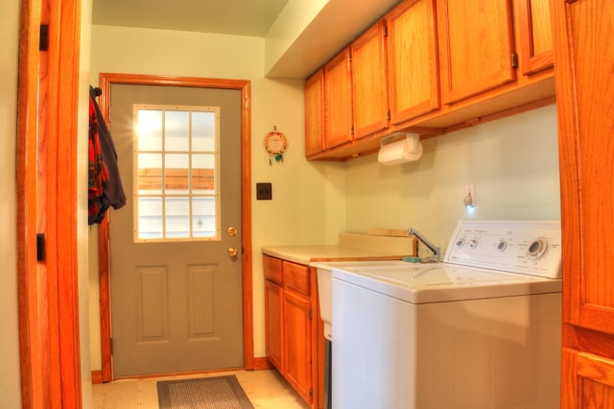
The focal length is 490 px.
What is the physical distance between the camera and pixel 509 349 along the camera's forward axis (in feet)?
5.02

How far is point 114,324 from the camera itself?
325cm

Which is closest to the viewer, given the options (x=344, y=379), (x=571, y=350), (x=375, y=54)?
(x=571, y=350)

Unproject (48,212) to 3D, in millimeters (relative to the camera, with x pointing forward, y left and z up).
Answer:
(1508, 793, -25)

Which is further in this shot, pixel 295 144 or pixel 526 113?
pixel 295 144

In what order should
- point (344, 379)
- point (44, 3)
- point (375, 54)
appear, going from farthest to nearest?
point (375, 54), point (344, 379), point (44, 3)

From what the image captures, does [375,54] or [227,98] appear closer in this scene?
[375,54]

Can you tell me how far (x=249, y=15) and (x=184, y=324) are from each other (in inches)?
82.5

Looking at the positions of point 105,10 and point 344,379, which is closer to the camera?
point 344,379

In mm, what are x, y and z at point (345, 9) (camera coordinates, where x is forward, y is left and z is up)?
(2396, -189, 952)

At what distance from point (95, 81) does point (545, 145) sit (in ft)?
9.07

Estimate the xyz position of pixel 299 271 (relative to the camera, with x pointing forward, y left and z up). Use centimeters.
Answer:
(264, 4, -36)

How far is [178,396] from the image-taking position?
2963mm

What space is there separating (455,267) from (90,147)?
1.76 metres

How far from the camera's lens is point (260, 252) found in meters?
3.50

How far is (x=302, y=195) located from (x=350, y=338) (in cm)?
186

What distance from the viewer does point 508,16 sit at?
1.62 metres

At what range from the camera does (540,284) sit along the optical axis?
1585 millimetres

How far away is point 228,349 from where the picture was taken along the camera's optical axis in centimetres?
344

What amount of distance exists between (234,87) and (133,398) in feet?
6.97

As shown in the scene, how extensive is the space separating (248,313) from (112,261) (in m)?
0.98

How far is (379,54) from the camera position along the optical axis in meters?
2.47

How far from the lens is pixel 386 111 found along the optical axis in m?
2.42
